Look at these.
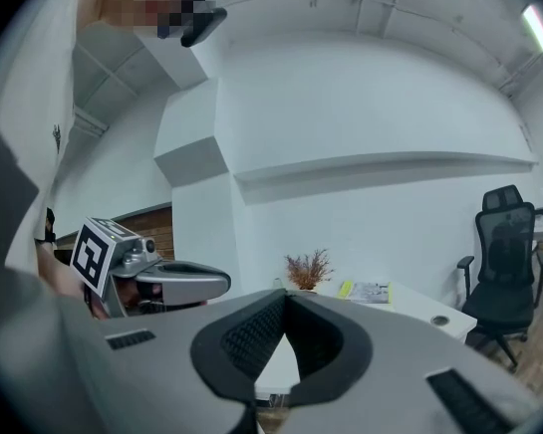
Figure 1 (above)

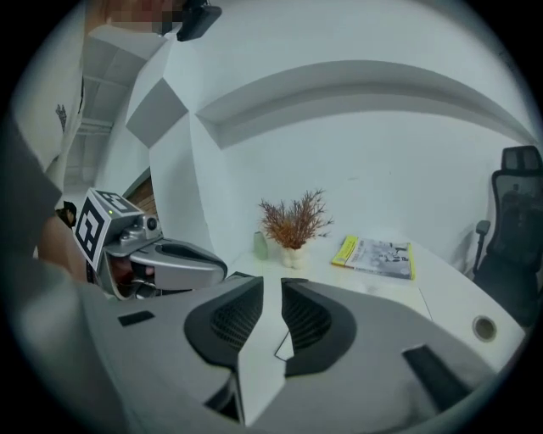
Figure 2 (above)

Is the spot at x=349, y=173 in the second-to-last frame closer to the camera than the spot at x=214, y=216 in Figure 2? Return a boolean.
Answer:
false
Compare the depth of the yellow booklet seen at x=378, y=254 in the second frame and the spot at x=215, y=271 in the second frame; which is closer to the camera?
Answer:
the spot at x=215, y=271 in the second frame
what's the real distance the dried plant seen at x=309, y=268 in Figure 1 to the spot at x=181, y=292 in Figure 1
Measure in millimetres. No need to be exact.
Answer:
639 millimeters
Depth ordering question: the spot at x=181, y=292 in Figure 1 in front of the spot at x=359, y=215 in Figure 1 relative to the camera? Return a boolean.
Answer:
true
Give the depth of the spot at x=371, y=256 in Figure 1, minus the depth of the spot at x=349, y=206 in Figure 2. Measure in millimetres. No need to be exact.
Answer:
269 millimeters
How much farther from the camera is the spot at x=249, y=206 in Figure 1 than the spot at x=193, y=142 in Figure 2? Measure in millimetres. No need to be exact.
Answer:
472 millimeters
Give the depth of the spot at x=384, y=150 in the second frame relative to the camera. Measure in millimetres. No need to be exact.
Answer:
394 millimeters
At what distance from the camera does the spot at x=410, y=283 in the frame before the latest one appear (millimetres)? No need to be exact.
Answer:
680 millimeters
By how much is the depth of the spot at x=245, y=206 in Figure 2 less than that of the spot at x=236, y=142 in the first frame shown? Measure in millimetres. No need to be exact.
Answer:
182 millimeters
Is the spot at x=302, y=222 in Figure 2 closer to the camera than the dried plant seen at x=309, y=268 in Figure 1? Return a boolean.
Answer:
true
